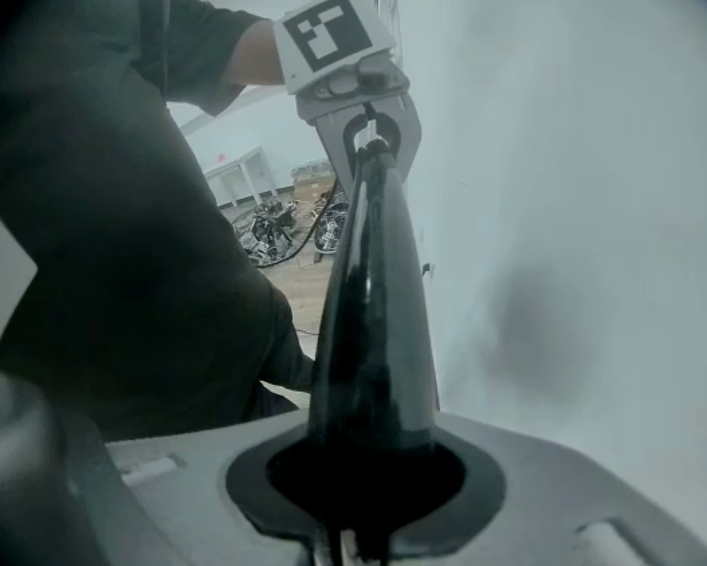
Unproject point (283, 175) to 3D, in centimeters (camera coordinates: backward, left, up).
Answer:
(-260.2, 96.9, 149.5)

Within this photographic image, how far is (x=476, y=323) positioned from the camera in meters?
0.446

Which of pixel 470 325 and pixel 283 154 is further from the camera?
pixel 283 154

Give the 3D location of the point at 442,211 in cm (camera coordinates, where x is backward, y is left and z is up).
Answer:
(-68.0, -31.7, 26.7)

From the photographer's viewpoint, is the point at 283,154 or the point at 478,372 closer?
the point at 478,372

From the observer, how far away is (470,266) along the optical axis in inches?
18.77

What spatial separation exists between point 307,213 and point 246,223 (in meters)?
0.747

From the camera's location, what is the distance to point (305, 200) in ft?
7.967

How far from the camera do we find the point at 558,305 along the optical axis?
18.3 cm

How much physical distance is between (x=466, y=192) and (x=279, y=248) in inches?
60.29

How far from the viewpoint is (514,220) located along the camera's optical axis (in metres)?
0.271

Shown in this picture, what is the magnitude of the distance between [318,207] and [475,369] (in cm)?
220.9

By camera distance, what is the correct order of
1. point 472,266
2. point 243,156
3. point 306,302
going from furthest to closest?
point 243,156
point 306,302
point 472,266

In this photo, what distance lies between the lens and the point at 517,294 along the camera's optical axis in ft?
0.913

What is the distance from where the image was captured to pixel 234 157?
2397 millimetres

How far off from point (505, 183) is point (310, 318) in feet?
4.083

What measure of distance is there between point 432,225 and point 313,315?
0.917 metres

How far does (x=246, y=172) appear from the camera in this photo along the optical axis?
2.208m

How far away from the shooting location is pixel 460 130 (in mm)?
415

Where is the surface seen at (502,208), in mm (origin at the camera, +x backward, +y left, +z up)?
(-305, -266, 142)

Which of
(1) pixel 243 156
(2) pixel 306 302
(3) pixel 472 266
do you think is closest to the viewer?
(3) pixel 472 266

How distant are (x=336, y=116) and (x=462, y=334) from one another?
606mm
